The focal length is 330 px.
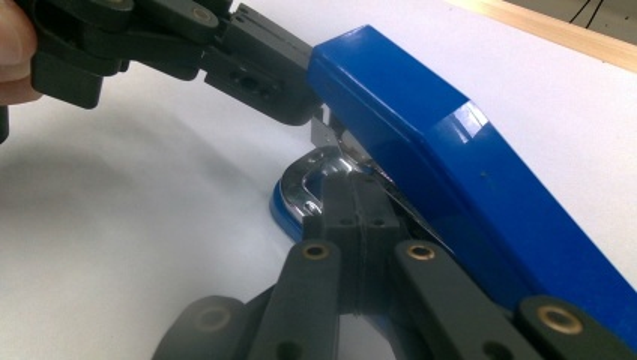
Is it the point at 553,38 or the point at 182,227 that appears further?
the point at 553,38

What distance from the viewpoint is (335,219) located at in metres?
0.076

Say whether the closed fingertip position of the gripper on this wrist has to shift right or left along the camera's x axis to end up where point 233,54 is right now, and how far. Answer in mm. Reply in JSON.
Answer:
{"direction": "left", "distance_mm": 34}

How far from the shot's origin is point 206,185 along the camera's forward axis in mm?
143

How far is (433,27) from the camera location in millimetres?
238

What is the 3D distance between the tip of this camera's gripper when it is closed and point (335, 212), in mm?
34

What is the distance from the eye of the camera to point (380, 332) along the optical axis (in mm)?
102

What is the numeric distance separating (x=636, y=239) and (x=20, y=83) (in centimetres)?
23.0

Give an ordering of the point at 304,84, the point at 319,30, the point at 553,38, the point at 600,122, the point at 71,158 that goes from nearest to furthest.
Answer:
the point at 304,84
the point at 71,158
the point at 600,122
the point at 319,30
the point at 553,38

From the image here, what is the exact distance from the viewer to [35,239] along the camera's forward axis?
126 mm

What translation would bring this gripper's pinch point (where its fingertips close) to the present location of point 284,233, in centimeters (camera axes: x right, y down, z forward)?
(-2.2, 1.5, 1.6)

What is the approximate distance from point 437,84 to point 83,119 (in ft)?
0.574

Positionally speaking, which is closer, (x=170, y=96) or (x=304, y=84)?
(x=304, y=84)

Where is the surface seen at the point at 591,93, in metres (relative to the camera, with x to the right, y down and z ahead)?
(0.161, -0.050, 0.191)

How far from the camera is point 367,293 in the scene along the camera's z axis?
0.076 meters

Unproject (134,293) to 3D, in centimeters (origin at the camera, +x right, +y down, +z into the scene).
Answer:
(-6.4, 4.0, 11.3)

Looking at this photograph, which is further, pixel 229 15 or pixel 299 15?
pixel 299 15

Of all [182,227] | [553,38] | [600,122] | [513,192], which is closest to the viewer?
[513,192]

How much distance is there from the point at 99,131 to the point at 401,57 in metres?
0.152

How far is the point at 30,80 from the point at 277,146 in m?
0.092

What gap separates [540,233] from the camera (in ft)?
0.241

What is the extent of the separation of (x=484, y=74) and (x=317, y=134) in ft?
0.461

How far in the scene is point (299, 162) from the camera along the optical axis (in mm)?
129

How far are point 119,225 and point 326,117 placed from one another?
0.093m

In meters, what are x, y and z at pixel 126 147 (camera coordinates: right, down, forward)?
(-0.092, -0.015, 0.157)

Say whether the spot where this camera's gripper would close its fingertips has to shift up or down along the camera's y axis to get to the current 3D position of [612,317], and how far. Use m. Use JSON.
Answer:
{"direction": "down", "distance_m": 0.022}

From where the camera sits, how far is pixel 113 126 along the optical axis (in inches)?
6.53
